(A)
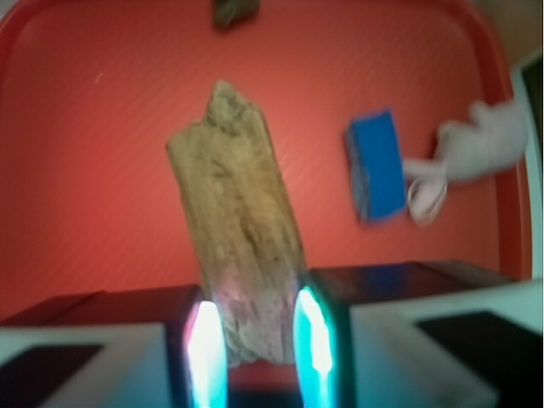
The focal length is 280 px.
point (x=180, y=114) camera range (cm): 18.8
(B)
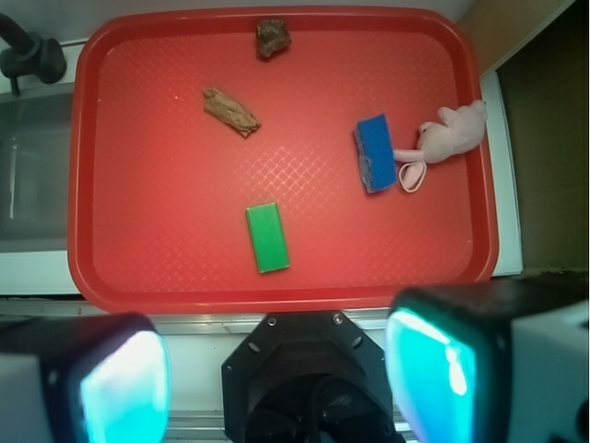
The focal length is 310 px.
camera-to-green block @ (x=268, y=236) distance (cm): 28.9
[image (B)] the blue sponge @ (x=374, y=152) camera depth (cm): 29.1
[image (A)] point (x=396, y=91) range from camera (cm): 19.4
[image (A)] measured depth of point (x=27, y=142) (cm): 18.6
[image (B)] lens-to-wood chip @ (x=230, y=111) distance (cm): 29.8
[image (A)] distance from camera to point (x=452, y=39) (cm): 19.9
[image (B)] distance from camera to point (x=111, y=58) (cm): 30.4
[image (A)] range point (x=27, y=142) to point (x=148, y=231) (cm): 11.1
